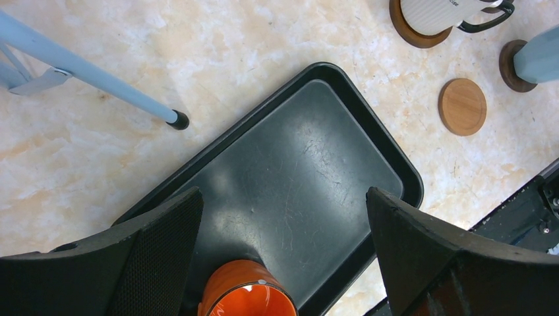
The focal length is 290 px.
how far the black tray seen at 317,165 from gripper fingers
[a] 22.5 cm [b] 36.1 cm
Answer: a
